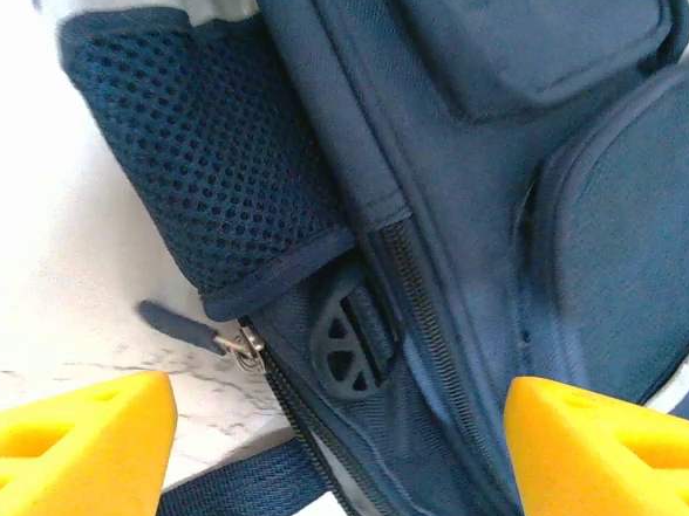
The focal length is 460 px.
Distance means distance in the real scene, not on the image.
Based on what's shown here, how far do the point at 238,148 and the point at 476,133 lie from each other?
6.7 cm

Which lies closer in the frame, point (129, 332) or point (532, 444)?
point (532, 444)

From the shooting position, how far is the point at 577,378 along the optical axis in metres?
0.136

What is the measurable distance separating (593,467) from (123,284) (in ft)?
0.395

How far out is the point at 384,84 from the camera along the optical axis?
0.111m

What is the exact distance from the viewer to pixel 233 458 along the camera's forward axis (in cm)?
14.3

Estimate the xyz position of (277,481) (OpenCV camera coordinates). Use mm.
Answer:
(-22, 73, 149)

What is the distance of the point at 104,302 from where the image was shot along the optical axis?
0.417 feet

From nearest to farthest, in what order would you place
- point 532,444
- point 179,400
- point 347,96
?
1. point 532,444
2. point 347,96
3. point 179,400

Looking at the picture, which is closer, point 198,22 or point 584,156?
point 198,22

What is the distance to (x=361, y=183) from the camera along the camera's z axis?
11.1 cm

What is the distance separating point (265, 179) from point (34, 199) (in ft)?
0.216

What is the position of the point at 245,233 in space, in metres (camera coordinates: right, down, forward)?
(-0.022, -0.006, 0.102)

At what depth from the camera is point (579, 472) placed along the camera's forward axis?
0.068 meters

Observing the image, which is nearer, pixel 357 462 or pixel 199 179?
pixel 199 179

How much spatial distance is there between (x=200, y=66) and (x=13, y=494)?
0.085 m

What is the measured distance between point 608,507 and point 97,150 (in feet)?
0.464

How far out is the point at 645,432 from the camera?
0.231 ft

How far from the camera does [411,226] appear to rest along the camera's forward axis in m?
0.115

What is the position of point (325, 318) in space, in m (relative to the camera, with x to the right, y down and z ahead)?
(-0.005, 0.015, 0.114)

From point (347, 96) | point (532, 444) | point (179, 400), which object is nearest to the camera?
point (532, 444)

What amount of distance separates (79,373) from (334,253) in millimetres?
77

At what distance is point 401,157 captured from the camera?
113 mm
